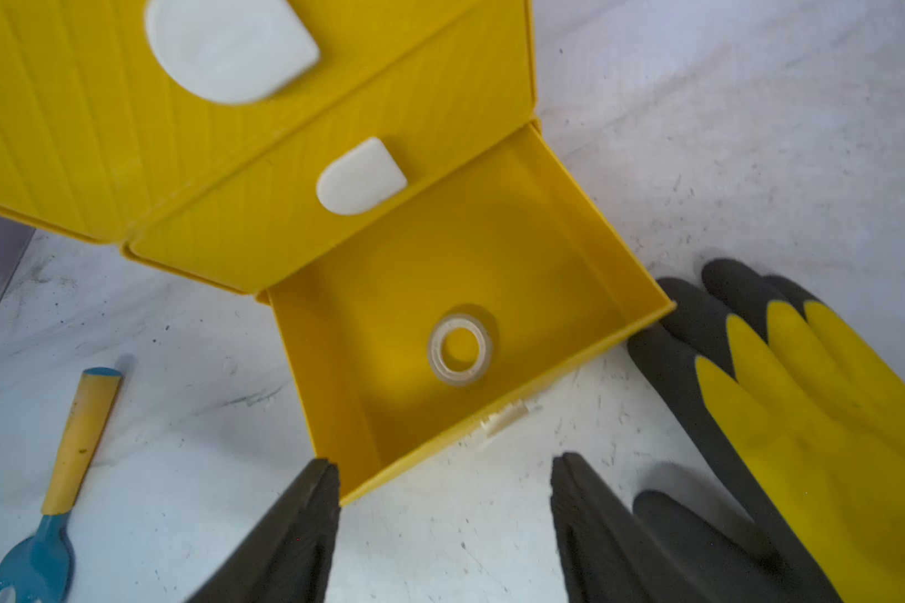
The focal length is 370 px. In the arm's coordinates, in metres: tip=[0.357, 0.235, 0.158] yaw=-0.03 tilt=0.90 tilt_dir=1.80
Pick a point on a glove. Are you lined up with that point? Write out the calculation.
Glove: at (842, 465)
Going straight down, the gripper lands at: (516, 450)
Error right in the picture ≈ 0.139 m
Error up in the picture ≈ -0.001 m
Picture right, in the arm's axes = (cos(yaw), sin(yaw)) = (cos(-0.03), sin(-0.03)) = (1.000, -0.030)
Picture up, in the arm's axes = (-sin(yaw), cos(yaw)) = (0.030, 1.000)
Move = error right × picture right + error up × picture up = 0.139 × (1.000, -0.030) + (-0.001) × (0.030, 1.000) = (0.139, -0.005) m
Goal = tip + move = (0.357, 0.235) + (0.139, -0.005) = (0.496, 0.230) m
Distance to move = √(0.139² + (-0.005)²) = 0.139 m
Lined up (within 0.02 m)? 0.139 ≥ 0.02, so no
